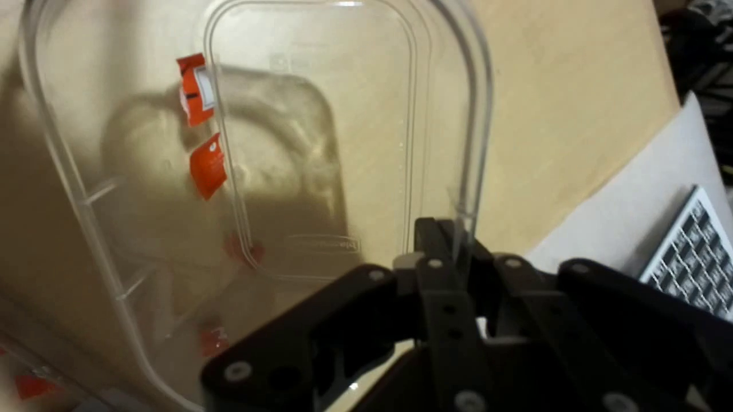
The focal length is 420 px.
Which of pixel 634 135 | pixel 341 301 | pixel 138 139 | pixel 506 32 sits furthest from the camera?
pixel 634 135

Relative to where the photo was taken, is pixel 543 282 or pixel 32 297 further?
pixel 32 297

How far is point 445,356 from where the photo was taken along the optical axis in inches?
3.19

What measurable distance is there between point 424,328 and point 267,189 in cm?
21.3

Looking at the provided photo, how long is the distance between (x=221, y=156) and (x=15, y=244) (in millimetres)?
135

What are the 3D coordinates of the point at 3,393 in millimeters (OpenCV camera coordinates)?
(-236, 121, 271)

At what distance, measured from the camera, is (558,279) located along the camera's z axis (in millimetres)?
118

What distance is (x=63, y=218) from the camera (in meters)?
0.262

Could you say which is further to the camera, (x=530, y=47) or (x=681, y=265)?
(x=681, y=265)

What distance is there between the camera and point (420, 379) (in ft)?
0.276

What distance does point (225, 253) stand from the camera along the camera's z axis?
284 millimetres

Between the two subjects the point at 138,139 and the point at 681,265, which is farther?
the point at 681,265

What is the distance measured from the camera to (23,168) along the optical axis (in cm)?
25.2

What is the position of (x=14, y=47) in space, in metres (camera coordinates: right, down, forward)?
(-0.196, -0.089, 0.233)

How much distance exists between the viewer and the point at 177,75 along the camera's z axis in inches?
9.94

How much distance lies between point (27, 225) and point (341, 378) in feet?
0.836

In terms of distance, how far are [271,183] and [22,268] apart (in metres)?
0.160

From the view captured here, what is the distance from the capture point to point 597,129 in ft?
1.312

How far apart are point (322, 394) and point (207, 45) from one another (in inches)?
8.99

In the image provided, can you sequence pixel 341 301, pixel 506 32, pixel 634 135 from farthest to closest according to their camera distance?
1. pixel 634 135
2. pixel 506 32
3. pixel 341 301

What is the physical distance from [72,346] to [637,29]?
52.9cm

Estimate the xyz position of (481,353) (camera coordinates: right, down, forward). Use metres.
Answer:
(0.022, 0.029, 0.083)

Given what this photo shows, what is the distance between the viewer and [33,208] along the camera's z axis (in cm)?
25.6
